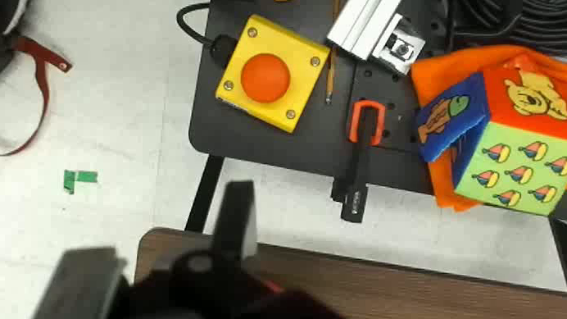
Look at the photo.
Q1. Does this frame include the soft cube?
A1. Yes.

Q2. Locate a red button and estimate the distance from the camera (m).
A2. 272,75, 0.48m

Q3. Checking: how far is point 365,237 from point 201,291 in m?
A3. 1.20m

